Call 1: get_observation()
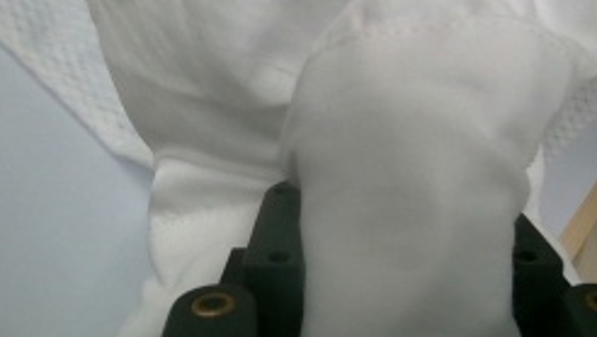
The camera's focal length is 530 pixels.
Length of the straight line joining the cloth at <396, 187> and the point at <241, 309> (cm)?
Approximately 2.8 cm.
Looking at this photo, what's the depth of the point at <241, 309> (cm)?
Approximately 7.0 cm.
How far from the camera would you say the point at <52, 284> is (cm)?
Approximately 24.6 cm.
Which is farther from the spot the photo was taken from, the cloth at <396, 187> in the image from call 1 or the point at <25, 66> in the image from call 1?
The point at <25, 66> in the image from call 1.
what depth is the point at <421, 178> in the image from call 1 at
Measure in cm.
Approximately 7.7 cm.
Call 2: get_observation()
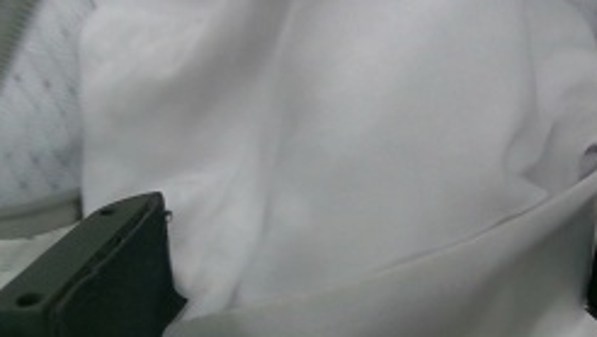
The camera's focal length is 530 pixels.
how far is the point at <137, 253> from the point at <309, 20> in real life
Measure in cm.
Approximately 6.8 cm.
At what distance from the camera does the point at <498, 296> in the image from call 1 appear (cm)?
Approximately 7.2 cm.
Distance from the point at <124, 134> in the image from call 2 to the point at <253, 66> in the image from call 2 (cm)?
Approximately 3.7 cm.
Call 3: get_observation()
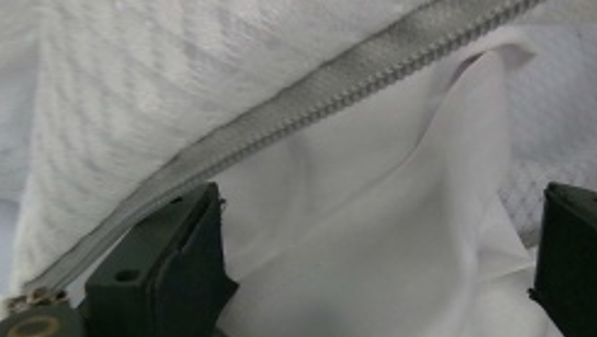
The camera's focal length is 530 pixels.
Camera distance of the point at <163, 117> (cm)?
Approximately 6.9 cm.
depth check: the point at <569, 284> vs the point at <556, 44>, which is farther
The point at <556, 44>.
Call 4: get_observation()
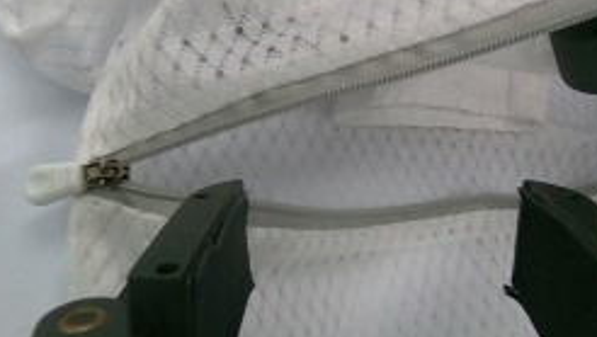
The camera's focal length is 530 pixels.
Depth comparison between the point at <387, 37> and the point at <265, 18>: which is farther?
The point at <265, 18>.
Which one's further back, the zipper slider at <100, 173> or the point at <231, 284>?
The zipper slider at <100, 173>.
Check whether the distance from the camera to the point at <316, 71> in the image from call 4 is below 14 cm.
Yep.
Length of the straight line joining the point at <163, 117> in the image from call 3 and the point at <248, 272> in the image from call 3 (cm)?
Approximately 9.1 cm.
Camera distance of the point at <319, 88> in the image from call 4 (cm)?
Approximately 10.2 cm.
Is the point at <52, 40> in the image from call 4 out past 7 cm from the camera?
Yep.
